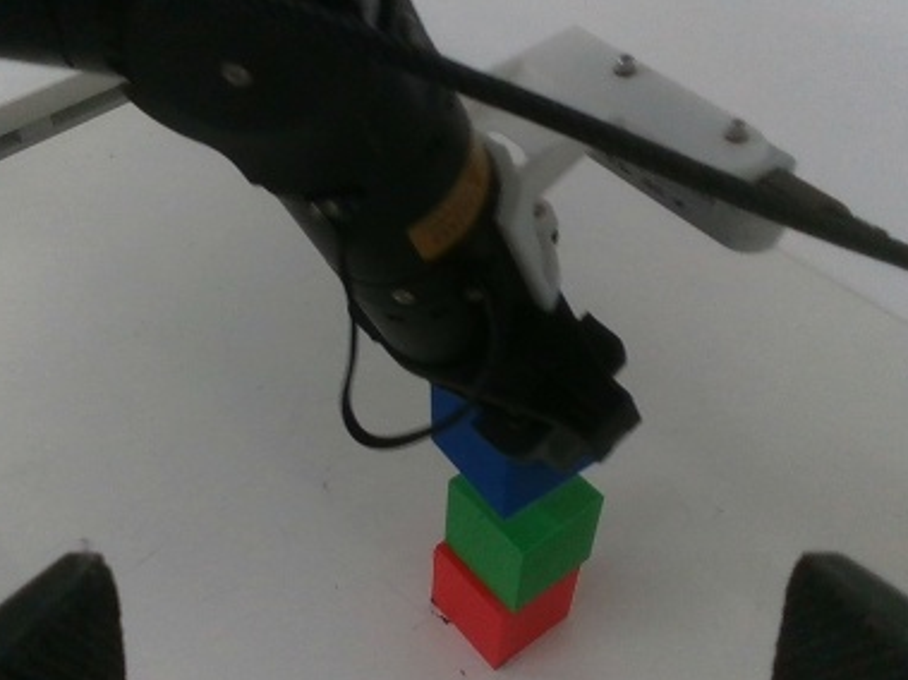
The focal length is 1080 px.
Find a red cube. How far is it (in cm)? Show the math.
Location: (499, 628)
Endpoints: (432, 598), (557, 623)
Span in the image = sqrt((557 - 432)^2 + (623 - 598)^2) = 127 px
Real span: about 6.3 cm
Distance from the camera = focal length * real span / span in the image = 1080 * 6.3 / 127 = 53.6 cm
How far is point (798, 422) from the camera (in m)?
0.64
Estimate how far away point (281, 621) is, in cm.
54.8
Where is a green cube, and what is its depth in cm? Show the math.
Location: (521, 551)
Endpoints: (449, 543), (592, 543)
Span in the image = 592 - 449 = 143 px
Real span: about 6.6 cm
Distance from the camera = focal length * real span / span in the image = 1080 * 6.6 / 143 = 49.8 cm
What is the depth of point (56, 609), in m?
0.10
